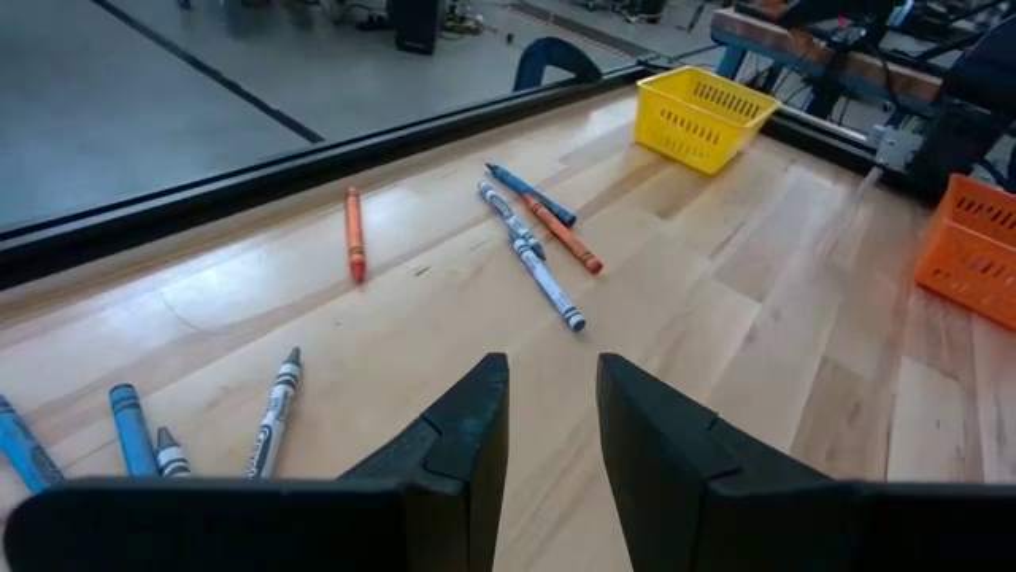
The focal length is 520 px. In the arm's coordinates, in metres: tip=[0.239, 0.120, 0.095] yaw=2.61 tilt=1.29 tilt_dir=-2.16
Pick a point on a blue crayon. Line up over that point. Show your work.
Blue crayon: at (37, 469)
Going straight down, the gripper lands: below the picture
Gap right in the picture ≈ -0.153 m
Gap up in the picture ≈ 0.023 m
Picture right, in the arm's axes = (cos(yaw), sin(yaw)) = (cos(2.61), sin(2.61)) = (-0.862, 0.507)
Picture up, in the arm's axes = (-sin(yaw), cos(yaw)) = (-0.507, -0.862)
Move = gap right × picture right + gap up × picture up = -0.153 × (-0.862, 0.507) + 0.023 × (-0.507, -0.862) = (0.120, -0.097) m
Target = tip + move = (0.239, 0.120) + (0.120, -0.097) = (0.359, 0.023) m
Distance to move = √(0.120² + (-0.097)²) = 0.154 m
Lined up before moving (within 0.02 m)? 0.154 ≥ 0.02, so no
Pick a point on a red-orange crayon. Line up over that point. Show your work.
Red-orange crayon: at (548, 220)
Going straight down, the gripper lands: below the picture
Gap right in the picture ≈ 0.032 m
Gap up in the picture ≈ 0.243 m
Picture right, in the arm's axes = (cos(yaw), sin(yaw)) = (cos(2.61), sin(2.61)) = (-0.862, 0.507)
Picture up, in the arm's axes = (-sin(yaw), cos(yaw)) = (-0.507, -0.862)
Move = gap right × picture right + gap up × picture up = 0.032 × (-0.862, 0.507) + 0.243 × (-0.507, -0.862) = (-0.151, -0.193) m
Target = tip + move = (0.239, 0.120) + (-0.151, -0.193) = (0.088, -0.073) m
Distance to move = √((-0.151)² + (-0.193)²) = 0.245 m
Lined up before moving (within 0.02 m)? 0.245 ≥ 0.02, so no
